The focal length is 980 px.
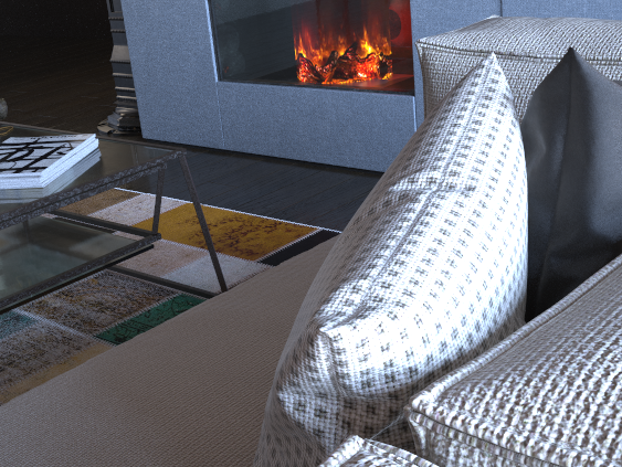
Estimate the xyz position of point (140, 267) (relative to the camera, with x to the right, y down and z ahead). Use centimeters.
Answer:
(-46, 9, 264)

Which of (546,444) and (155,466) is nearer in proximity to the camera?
(546,444)

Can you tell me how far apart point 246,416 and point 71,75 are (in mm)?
4943

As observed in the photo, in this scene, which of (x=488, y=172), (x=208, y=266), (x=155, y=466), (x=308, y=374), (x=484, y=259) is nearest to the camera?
(x=308, y=374)

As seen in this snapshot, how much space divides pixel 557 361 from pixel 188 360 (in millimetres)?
717

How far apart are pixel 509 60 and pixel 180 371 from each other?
0.84 metres

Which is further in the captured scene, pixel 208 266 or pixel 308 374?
pixel 208 266

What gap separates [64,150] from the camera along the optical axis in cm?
216

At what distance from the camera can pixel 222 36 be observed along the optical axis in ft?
11.6

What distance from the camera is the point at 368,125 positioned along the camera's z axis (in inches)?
126

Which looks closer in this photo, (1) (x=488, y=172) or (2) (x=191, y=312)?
(1) (x=488, y=172)

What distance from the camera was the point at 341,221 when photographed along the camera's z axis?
9.39 ft

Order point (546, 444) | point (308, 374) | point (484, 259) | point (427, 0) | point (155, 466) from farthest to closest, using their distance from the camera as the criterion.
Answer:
point (427, 0)
point (155, 466)
point (484, 259)
point (308, 374)
point (546, 444)

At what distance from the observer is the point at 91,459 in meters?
1.05

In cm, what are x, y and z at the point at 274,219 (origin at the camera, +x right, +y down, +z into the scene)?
(-11, -4, 291)

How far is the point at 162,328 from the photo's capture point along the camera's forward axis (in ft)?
4.58

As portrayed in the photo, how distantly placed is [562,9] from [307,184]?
99cm

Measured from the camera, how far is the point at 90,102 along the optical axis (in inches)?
193

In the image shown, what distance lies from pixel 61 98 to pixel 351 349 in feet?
15.4

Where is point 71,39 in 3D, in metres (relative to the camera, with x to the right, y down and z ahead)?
(-1.77, -1.43, 7.20)

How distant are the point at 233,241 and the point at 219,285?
316mm

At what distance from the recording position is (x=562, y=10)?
2651mm

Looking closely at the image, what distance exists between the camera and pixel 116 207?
125 inches
